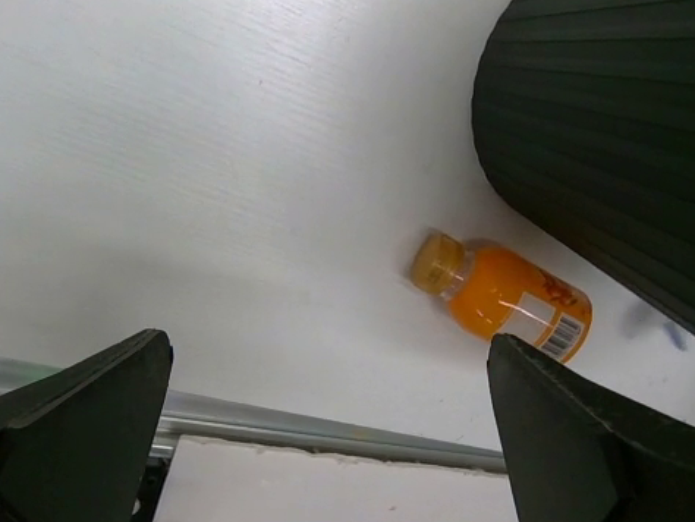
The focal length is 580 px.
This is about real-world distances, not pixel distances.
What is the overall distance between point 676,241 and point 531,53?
0.143m

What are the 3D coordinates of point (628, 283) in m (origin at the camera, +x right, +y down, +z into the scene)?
(0.137, 0.011, 0.279)

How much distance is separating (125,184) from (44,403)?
26.2 centimetres

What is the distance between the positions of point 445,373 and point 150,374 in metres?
0.343

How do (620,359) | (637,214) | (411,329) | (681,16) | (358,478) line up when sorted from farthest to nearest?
(620,359), (358,478), (411,329), (637,214), (681,16)

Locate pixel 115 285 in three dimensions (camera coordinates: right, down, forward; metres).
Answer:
(-0.143, 0.015, 0.354)

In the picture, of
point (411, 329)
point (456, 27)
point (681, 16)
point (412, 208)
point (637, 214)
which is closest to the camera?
point (681, 16)

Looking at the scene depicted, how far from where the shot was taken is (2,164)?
0.313 m

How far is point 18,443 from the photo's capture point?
0.083 meters

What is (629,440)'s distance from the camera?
78 millimetres

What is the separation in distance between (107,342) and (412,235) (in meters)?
0.213

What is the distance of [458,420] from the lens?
18.67 inches

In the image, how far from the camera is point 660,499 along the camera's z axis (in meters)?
0.066

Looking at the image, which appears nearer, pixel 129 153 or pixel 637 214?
pixel 637 214

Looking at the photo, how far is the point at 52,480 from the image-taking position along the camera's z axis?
0.092 m

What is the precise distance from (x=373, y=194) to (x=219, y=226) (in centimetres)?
10.1

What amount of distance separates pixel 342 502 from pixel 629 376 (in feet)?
0.915

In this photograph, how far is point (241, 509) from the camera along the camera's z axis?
1.440 ft

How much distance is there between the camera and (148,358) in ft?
0.445

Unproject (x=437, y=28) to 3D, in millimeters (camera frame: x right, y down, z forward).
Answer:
(55, -141, 353)

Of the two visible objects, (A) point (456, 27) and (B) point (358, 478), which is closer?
(A) point (456, 27)

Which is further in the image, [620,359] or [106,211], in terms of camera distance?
[620,359]

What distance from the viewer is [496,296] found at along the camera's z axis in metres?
0.369
